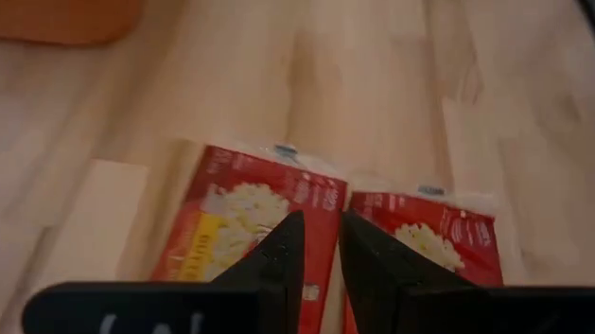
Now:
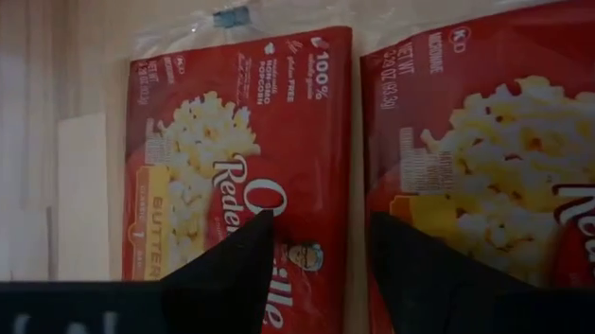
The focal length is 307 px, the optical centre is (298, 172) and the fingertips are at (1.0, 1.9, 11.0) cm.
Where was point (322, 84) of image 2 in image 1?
[332, 204]
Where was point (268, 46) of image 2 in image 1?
[305, 175]
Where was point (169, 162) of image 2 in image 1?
[223, 215]
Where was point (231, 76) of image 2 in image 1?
[280, 181]
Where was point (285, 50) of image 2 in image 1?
[314, 180]
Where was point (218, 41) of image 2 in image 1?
[276, 160]
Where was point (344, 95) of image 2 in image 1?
[339, 212]
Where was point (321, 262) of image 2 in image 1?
[316, 295]
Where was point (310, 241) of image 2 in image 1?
[312, 283]
